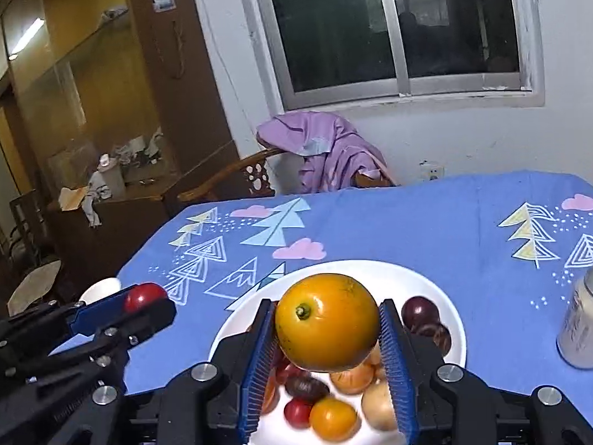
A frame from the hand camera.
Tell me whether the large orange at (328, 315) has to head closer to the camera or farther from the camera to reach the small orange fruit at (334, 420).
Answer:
Farther.
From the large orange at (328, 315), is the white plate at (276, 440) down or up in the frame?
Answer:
Down.
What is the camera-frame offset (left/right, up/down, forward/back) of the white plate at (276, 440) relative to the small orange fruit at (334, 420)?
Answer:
Left: 2.0 inches, down: 1.3 inches, forward: 0.5 inches.
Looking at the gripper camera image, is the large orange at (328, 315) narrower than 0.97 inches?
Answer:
Nope.
